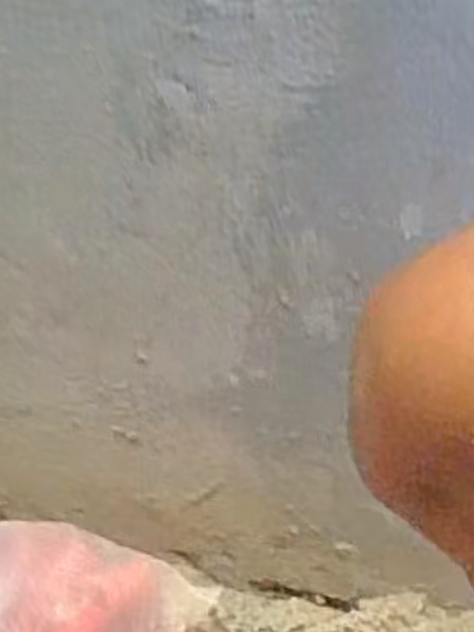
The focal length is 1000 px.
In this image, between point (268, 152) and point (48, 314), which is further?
point (48, 314)

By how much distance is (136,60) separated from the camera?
66.4cm

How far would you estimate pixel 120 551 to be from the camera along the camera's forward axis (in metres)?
0.784

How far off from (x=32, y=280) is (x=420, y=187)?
322 mm

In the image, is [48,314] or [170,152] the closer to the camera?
[170,152]

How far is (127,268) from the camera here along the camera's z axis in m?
0.740

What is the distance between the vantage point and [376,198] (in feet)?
2.054

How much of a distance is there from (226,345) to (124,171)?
14.3 cm

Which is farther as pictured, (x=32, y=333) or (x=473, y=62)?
(x=32, y=333)

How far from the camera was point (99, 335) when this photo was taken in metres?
0.778

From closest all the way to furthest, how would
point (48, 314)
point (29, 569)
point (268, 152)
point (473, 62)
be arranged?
point (473, 62) < point (268, 152) < point (29, 569) < point (48, 314)

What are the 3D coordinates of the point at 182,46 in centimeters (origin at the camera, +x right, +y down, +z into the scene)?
(-3.5, -16.6, 64.5)

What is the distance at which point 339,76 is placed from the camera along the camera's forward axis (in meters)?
0.612

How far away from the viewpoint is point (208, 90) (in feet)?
2.140

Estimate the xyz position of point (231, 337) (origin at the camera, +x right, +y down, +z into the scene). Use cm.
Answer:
(-0.4, 1.6, 72.5)

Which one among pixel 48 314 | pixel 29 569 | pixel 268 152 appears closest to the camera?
pixel 268 152

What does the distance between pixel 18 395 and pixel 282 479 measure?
0.248 m

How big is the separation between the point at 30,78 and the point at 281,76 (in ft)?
0.623

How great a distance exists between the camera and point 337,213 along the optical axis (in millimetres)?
644

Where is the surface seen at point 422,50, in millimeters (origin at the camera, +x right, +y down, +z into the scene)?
(103, -147, 587)

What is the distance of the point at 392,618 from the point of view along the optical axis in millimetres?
739

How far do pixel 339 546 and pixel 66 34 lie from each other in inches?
16.57

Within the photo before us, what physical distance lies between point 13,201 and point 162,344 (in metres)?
0.155
